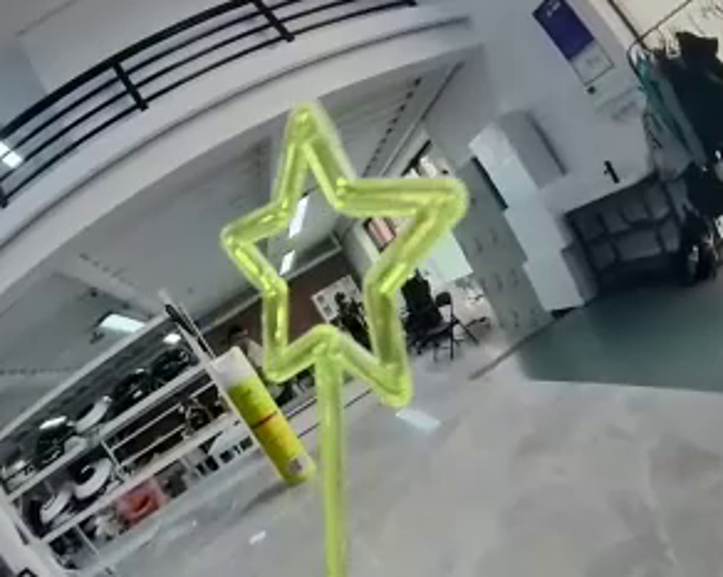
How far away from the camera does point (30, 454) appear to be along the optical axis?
1958 millimetres

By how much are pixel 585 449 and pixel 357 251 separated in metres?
5.366

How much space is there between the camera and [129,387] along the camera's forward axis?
2244mm

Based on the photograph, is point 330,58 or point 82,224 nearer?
point 82,224

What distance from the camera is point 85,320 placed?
3.700 meters

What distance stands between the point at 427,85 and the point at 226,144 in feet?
7.746

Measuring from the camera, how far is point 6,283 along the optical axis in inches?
76.25

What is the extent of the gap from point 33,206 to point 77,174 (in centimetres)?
37.4

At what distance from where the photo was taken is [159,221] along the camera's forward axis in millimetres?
3347

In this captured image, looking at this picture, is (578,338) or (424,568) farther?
(578,338)

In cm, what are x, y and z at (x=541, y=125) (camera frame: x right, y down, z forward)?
(150.1, -142.2, 314.0)

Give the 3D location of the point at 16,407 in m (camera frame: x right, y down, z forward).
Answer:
(-4.506, 1.251, 3.485)

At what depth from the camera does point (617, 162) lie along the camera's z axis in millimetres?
2679

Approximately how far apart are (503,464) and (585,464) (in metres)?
0.079

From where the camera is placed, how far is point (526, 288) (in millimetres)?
3632

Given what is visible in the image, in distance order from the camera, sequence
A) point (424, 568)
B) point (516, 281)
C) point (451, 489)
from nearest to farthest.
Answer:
point (424, 568) < point (451, 489) < point (516, 281)

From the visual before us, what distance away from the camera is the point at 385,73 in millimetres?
2933

